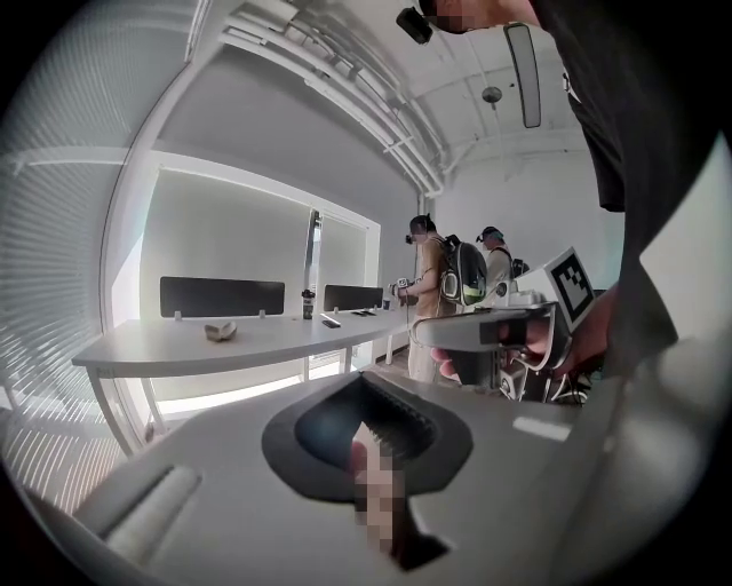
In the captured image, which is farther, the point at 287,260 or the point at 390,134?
the point at 390,134

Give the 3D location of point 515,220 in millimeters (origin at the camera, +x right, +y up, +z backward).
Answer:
(2730, 1248, -2372)

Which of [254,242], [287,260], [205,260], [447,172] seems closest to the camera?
[205,260]

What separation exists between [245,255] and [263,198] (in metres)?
0.518

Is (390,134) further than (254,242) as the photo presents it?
Yes

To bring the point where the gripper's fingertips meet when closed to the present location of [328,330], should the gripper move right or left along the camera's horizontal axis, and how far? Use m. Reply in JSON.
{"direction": "left", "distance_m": 0.218}

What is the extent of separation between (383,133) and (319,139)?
878 mm

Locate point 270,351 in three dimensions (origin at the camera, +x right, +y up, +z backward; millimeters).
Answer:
(-378, -254, -631)

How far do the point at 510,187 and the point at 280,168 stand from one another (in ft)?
12.437

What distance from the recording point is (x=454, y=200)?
305.7 centimetres

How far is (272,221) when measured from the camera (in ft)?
4.319

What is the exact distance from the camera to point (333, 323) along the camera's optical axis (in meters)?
1.160

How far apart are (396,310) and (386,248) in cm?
86.4

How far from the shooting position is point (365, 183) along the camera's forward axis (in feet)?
6.518

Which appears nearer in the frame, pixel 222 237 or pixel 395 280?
pixel 222 237

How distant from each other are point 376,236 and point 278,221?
1240 millimetres

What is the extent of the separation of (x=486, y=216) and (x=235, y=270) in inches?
150.96

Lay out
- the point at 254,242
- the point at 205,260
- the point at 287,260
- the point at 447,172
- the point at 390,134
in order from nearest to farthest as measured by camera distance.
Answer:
the point at 205,260 < the point at 254,242 < the point at 287,260 < the point at 390,134 < the point at 447,172

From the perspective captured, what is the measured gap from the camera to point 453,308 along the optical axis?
50.59 inches

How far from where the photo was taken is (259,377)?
1.301 meters

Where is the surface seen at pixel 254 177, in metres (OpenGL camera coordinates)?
(-0.832, 0.858, -1.054)

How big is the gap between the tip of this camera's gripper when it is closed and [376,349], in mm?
2171

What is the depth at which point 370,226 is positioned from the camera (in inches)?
86.61

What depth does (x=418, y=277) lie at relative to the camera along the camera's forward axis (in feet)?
9.956

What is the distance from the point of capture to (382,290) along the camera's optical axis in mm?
2053

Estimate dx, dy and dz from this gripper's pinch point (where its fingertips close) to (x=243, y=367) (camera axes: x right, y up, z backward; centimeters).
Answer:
(-47.3, -25.1, -44.5)

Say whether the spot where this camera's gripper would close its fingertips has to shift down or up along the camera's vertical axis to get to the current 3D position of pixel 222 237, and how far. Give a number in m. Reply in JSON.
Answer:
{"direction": "up", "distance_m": 0.435}
